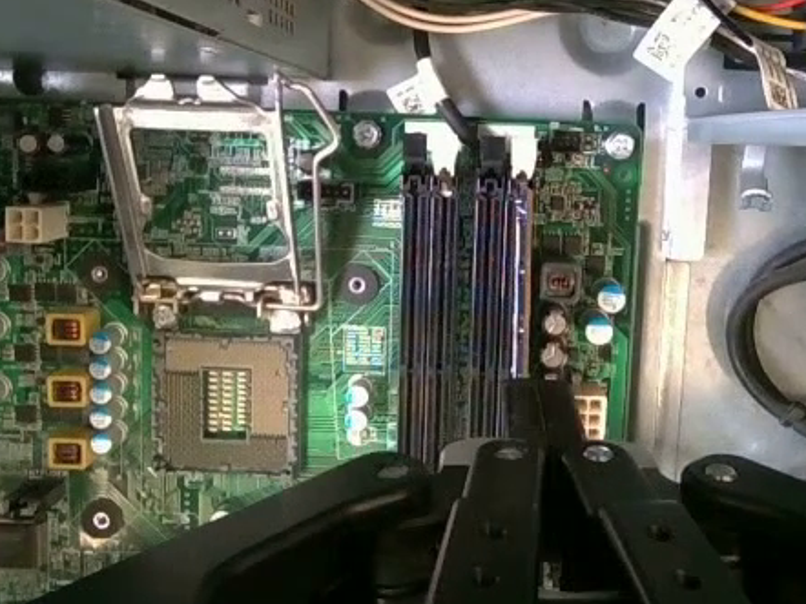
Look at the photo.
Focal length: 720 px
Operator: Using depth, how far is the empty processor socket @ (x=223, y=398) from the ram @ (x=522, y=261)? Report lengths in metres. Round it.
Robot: 0.10 metres
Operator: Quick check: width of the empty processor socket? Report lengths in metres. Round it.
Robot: 0.04 metres
